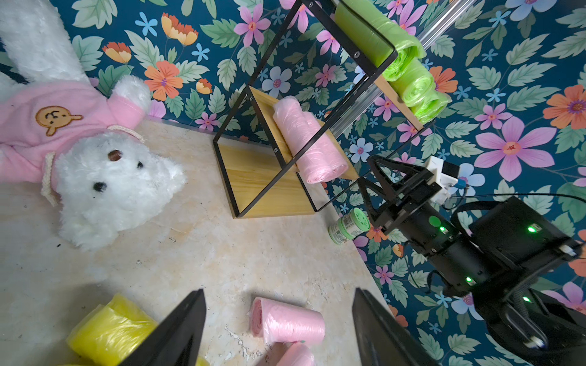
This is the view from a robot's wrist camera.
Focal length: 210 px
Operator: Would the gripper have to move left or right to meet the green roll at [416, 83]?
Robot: For the green roll at [416, 83], it's right.
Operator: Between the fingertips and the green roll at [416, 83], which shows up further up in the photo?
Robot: In the photo, the green roll at [416, 83] appears further up.
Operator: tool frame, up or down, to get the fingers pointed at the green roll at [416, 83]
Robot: Go up.
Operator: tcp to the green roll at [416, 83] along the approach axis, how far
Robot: Approx. 10.3 inches.
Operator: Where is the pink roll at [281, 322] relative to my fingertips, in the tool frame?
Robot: Move 0.1 inches left, 9.5 inches down and 5.3 inches forward.
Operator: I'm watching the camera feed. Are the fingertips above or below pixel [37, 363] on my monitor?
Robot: The fingertips appear above pixel [37, 363] in the frame.
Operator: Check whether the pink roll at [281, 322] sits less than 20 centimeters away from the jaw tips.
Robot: no
